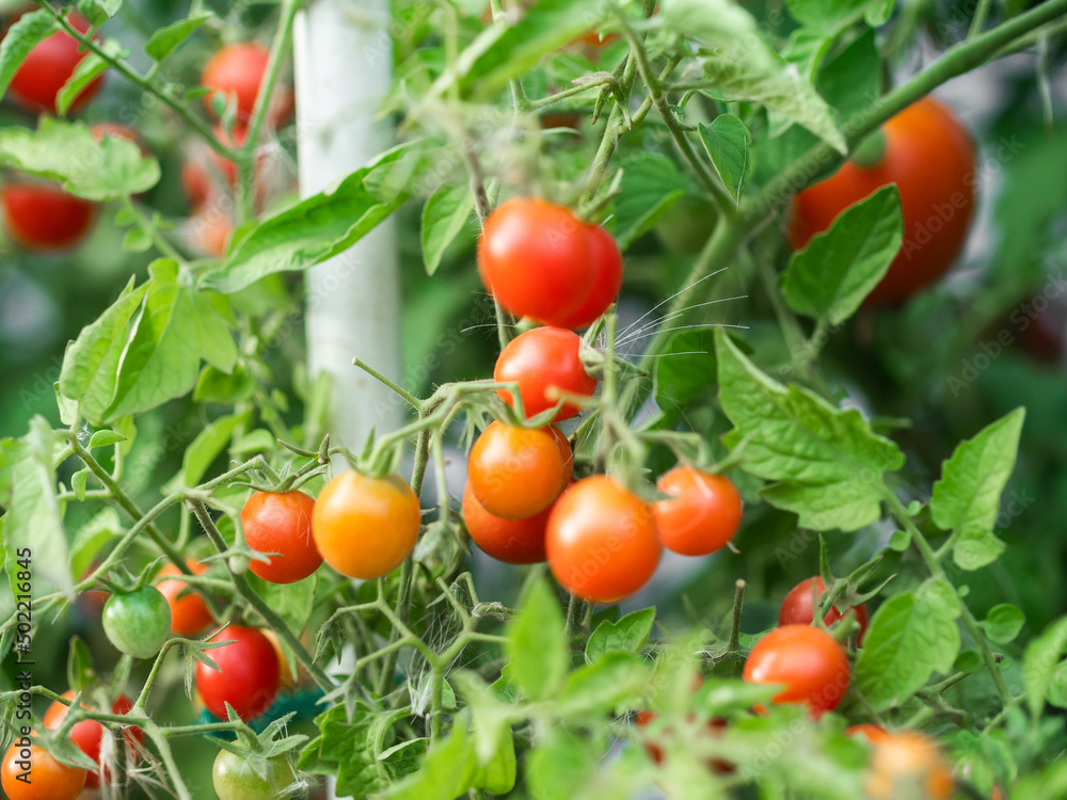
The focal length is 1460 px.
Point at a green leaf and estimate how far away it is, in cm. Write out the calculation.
Location: (317, 224)
Edges: (206, 288), (421, 156)
Apparent size = √((421 − 206)² + (288 − 156)²) = 252 px
Physical size ≈ 6.5 cm
Depth = focal length × physical size / apparent size = 1460 × 6.5 / 252 = 37.7 cm
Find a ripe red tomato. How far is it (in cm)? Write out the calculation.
Location: (920, 187)
Edges: (866, 302), (958, 121)
Apparent size = √((958 − 866)² + (302 − 121)²) = 203 px
Physical size ≈ 7.2 cm
Depth = focal length × physical size / apparent size = 1460 × 7.2 / 203 = 51.8 cm
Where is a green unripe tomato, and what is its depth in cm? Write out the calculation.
Location: (138, 622)
Edges: (137, 657), (140, 588)
Apparent size = √((140 − 137)² + (657 − 588)²) = 69 px
Physical size ≈ 1.6 cm
Depth = focal length × physical size / apparent size = 1460 × 1.6 / 69 = 33.9 cm
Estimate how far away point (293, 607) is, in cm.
37.7
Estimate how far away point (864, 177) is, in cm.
50.5
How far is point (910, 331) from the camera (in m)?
0.604
